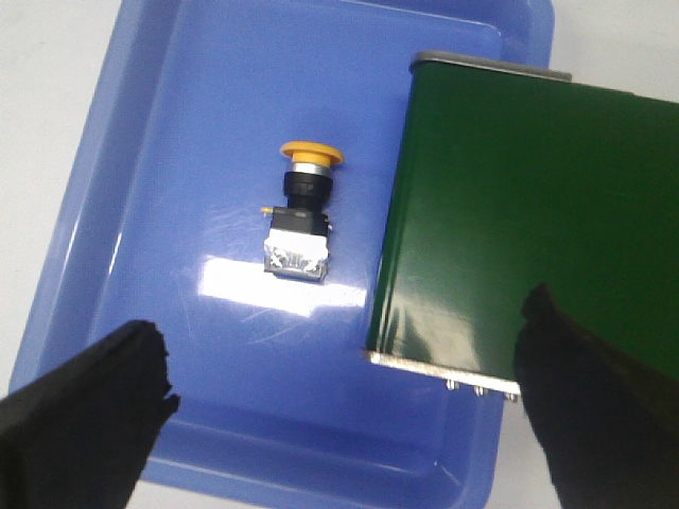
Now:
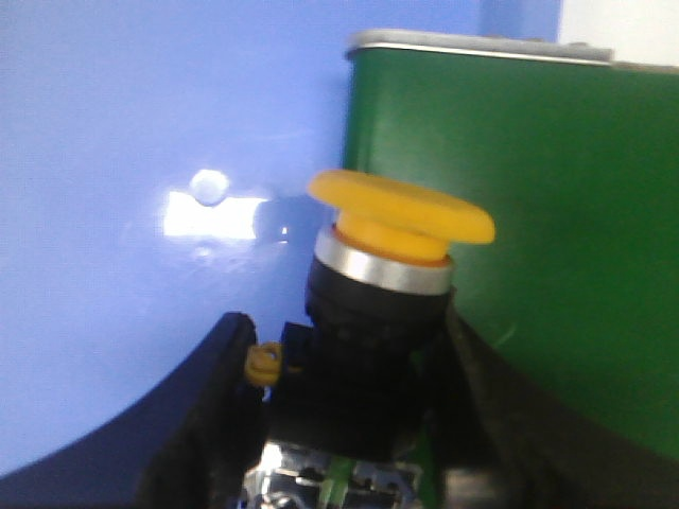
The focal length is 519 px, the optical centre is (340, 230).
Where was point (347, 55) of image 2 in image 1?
[411, 68]
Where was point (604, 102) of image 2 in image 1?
[562, 102]
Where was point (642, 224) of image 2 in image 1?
[583, 175]
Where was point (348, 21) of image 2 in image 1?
hidden
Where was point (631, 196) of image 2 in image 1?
[577, 158]
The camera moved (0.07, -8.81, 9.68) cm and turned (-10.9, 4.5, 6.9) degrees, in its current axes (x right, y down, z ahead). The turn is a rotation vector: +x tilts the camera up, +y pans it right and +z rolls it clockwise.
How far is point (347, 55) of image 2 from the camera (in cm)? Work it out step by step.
In image 1: (411, 68)
Lens distortion: small
With the camera's turn undone = (411, 68) rotated by (10.9, -4.5, -6.9) degrees = (346, -53)
Shift in y = -53 - 55 = -108 px
Pixels from centre = -53 - 230 = -283 px
Depth = (focal length × move down - pixels from centre × move ahead) / shift = (519 × (-8.81) - (-283) × 9.68) / (-108) = (-4572.39 - (-2739.44)) / (-108) = -1832.95 / (-108) = 17.0 cm
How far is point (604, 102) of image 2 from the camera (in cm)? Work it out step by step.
In image 1: (562, 102)
Lens distortion: small
With the camera's turn undone = (562, 102) rotated by (10.9, -4.5, -6.9) degrees = (506, -29)
Shift in y = -29 - 102 = -131 px
Pixels from centre = -29 - 230 = -259 px
Depth = (focal length × move down - pixels from centre × move ahead) / shift = (519 × (-8.81) - (-259) × 9.68) / (-131) = (-4572.39 - (-2507.12)) / (-131) = -2065.27 / (-131) = 15.8 cm
